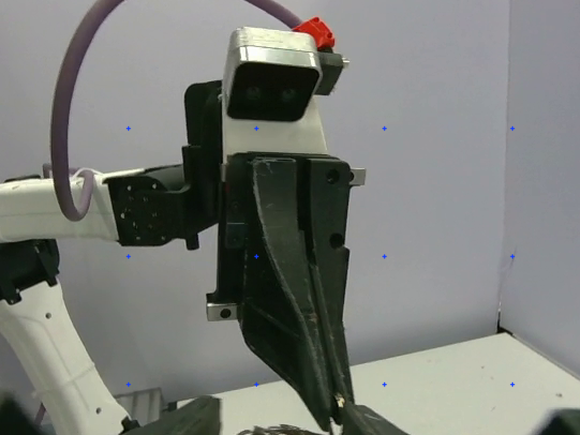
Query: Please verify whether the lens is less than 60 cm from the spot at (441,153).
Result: nope
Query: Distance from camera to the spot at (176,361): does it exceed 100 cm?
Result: nope
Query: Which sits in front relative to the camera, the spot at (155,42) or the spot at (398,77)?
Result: The spot at (155,42) is closer to the camera.
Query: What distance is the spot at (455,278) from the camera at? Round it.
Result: 89 cm or so.
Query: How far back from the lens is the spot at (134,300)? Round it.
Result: Its depth is about 74 cm.
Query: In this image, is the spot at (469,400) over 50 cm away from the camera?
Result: yep
